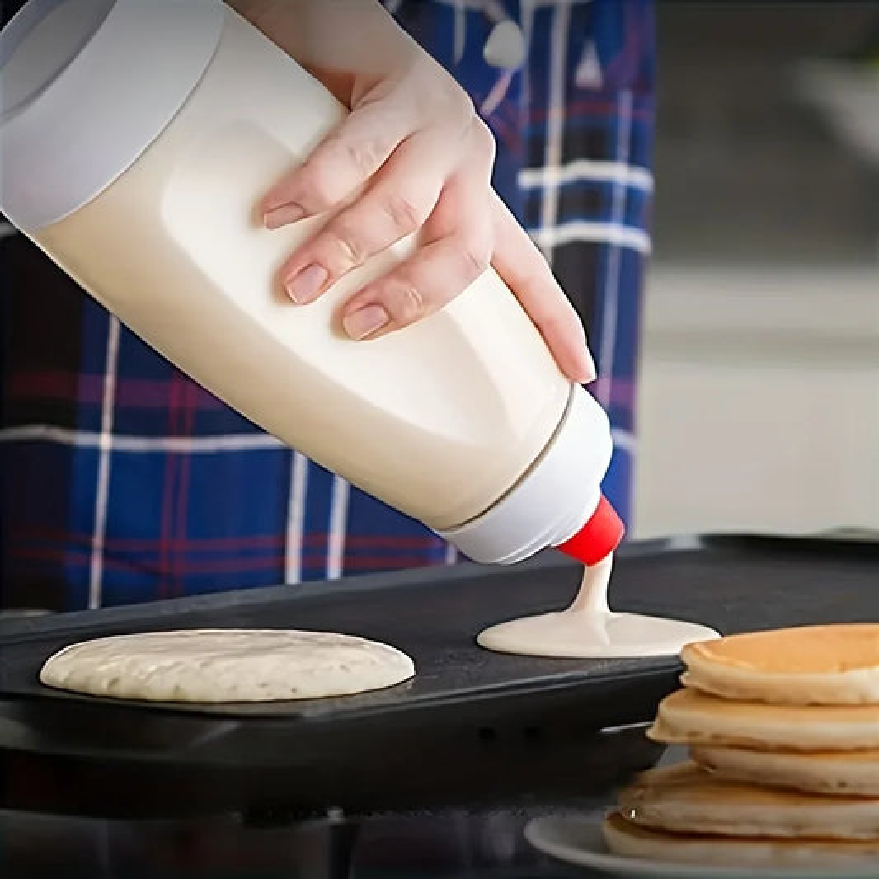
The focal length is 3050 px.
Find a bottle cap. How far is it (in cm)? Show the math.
Location: (596, 536)
Edge pixels: (574, 558), (617, 513)
Span in pixels = √((617 - 574)² + (558 - 513)²) = 62 px
Real span ≈ 2.1 cm
Depth = focal length × real span / span in pixels = 3050 × 2.1 / 62 = 103.3 cm
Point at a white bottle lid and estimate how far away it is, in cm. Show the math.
Location: (553, 498)
Edge pixels: (495, 563), (609, 423)
Span in pixels = √((609 - 495)² + (563 - 423)²) = 181 px
Real span ≈ 5.8 cm
Depth = focal length × real span / span in pixels = 3050 × 5.8 / 181 = 97.7 cm
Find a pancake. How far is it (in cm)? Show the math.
Location: (225, 665)
Edge pixels: (40, 672), (413, 665)
Span in pixels = √((413 - 40)² + (672 - 665)²) = 373 px
Real span ≈ 11.3 cm
Depth = focal length × real span / span in pixels = 3050 × 11.3 / 373 = 92.4 cm
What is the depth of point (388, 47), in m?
0.988
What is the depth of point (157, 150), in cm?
88.5
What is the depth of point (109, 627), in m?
1.054
